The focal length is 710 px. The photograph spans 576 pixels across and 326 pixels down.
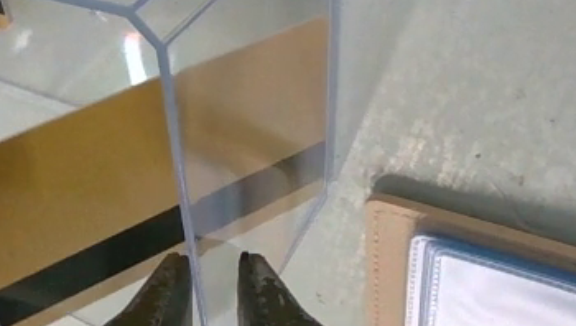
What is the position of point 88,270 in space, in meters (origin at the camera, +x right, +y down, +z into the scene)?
(-0.042, 0.022, 0.142)

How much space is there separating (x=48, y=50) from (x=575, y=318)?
0.527 feet

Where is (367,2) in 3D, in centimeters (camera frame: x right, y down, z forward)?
(1.6, -3.3, 15.0)

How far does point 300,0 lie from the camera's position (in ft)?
0.51

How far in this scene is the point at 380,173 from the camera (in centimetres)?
18.0

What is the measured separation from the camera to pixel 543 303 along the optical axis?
169 mm

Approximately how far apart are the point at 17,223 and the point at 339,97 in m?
0.08

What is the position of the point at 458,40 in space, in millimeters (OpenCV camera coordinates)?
(34, -24, 147)

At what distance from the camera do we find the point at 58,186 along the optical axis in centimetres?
12.9

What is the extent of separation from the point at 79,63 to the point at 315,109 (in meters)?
0.08

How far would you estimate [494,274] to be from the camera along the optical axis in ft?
0.56

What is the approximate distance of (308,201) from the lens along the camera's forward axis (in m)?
0.19

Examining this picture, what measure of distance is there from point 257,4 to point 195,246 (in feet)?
0.18

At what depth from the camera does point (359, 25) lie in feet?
0.51

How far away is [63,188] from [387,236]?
0.300ft

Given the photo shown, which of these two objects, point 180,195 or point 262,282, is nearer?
point 262,282

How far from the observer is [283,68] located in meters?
0.16

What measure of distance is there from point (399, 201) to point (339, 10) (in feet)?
0.17

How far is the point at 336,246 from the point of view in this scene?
0.20 metres
